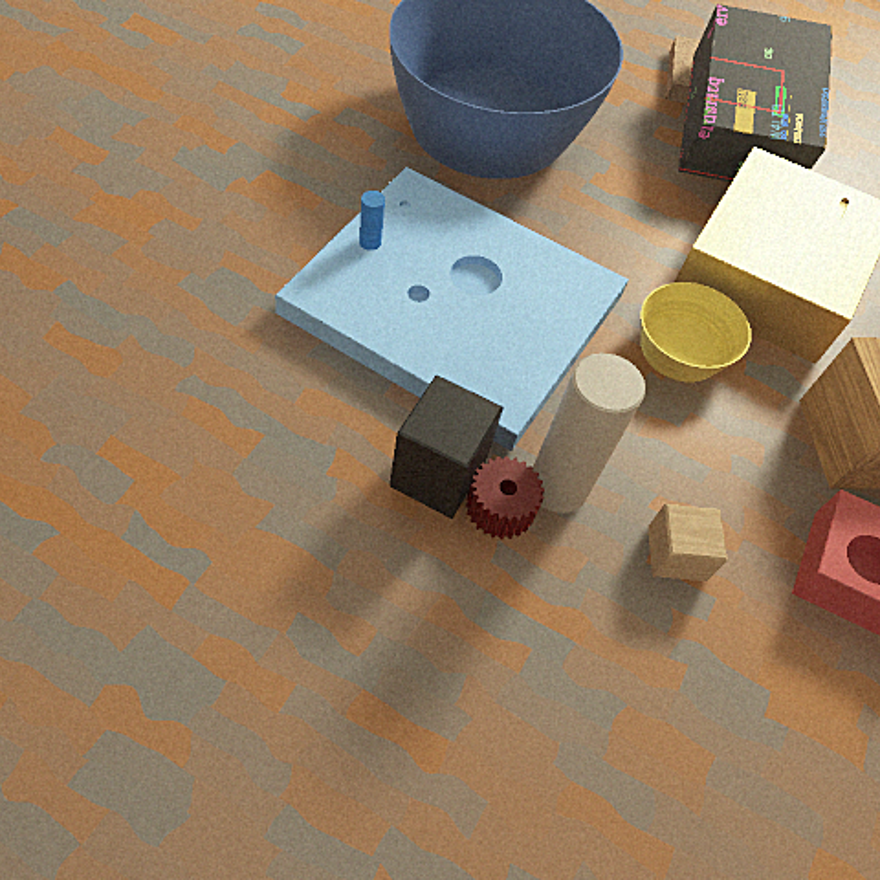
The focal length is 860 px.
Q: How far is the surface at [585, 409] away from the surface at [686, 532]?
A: 3.4 inches
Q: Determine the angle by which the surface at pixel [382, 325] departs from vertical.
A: 90 degrees
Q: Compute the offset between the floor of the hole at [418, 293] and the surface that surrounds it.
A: 0.2 inches
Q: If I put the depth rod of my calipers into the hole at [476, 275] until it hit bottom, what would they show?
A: 0.3 inches
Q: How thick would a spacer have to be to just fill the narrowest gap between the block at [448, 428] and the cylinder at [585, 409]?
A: 0.9 inches
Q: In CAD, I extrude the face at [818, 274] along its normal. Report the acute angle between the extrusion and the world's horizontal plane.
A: 90 degrees
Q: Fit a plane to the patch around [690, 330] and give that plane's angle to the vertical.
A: 88 degrees
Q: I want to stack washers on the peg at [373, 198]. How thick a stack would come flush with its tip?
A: 1.3 inches
